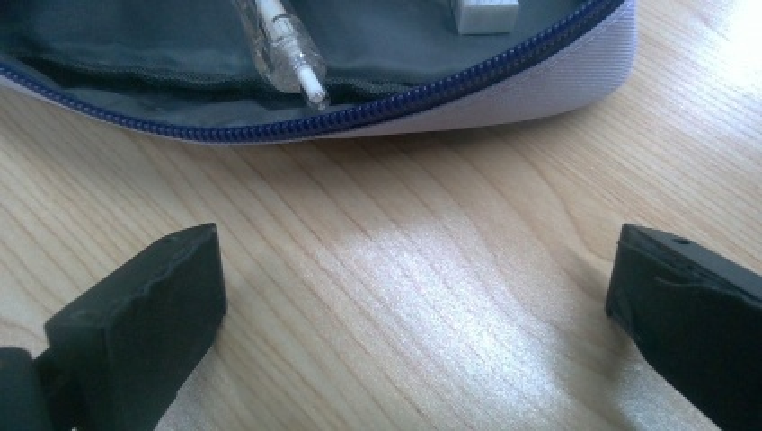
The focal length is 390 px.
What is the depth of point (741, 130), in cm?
12.0
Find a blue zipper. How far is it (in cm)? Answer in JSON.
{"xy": [505, 65], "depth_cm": 8.5}
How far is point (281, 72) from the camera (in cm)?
10.2
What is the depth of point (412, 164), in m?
0.115
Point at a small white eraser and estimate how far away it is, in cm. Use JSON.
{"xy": [493, 20], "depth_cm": 12.3}
